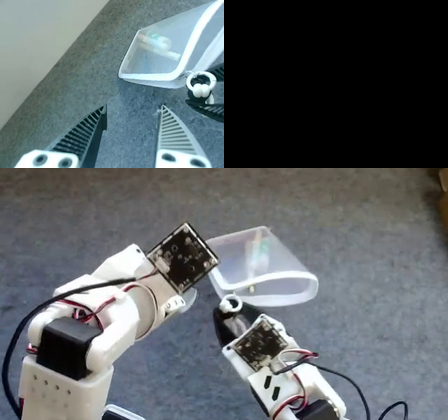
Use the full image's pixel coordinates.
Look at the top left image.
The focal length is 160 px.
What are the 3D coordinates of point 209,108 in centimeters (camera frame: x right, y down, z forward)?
(9.2, 2.2, 14.9)

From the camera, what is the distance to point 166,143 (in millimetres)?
82

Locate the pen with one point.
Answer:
(157,42)

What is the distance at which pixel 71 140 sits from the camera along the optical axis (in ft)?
0.295

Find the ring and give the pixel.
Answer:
(199, 84)

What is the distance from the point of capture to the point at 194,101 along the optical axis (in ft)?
0.511

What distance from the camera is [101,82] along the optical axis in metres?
0.391

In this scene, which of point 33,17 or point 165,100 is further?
point 33,17

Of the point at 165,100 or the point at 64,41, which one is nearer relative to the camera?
the point at 165,100

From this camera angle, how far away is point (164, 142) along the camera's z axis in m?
0.082

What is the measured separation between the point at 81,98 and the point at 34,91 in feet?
0.621

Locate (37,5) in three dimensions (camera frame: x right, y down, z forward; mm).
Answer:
(-176, -189, 378)

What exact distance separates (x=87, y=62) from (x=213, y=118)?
1.117 ft

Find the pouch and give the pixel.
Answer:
[168, 57]

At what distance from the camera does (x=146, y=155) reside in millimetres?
291

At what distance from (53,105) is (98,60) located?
177 millimetres

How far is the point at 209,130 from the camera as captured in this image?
0.259m

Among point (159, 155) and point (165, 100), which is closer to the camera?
point (159, 155)

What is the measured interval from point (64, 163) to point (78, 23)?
466 millimetres

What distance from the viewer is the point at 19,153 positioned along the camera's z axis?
1.465 feet
